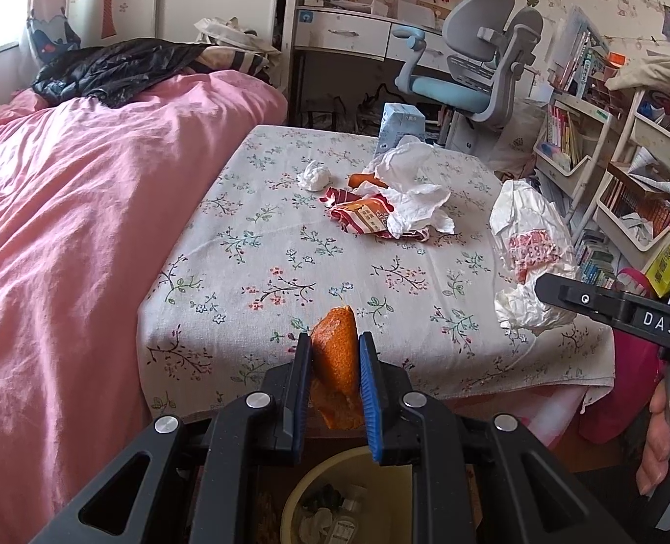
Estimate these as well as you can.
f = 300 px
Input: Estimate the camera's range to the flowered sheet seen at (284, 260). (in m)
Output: 0.275 m, roughly.
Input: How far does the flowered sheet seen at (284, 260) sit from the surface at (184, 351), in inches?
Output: They're about 4.7 in apart.
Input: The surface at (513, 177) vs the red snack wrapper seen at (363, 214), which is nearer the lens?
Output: That's the red snack wrapper seen at (363, 214).
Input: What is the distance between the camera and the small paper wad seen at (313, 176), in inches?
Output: Maybe 15.1 in.
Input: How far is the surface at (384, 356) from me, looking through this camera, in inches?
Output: Maybe 8.6 in.
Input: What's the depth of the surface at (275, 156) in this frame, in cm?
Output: About 45.1 cm.
